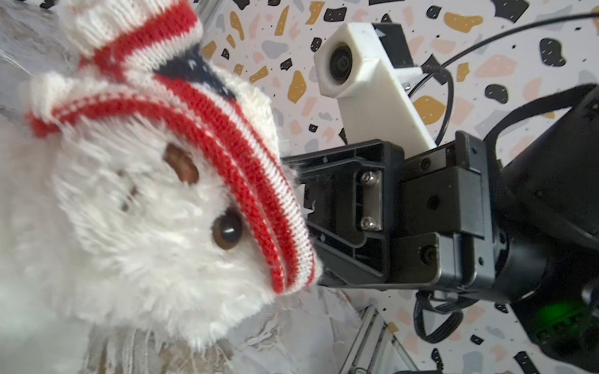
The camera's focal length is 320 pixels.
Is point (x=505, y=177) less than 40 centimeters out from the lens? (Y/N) Y
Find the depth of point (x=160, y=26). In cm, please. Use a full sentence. Measured from the camera, point (x=160, y=26) is 10.7 centimeters away.
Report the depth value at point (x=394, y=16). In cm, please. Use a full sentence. Point (x=394, y=16) appears at a camera distance of 68.6 centimeters.
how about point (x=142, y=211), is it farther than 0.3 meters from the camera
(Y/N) N
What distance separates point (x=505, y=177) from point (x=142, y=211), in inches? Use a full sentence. Between point (x=505, y=177) and point (x=142, y=211), the distance is 8.0 inches.
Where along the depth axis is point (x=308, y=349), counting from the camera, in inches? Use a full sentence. The z-distance from the camera to point (x=308, y=349) is 18.9 inches.
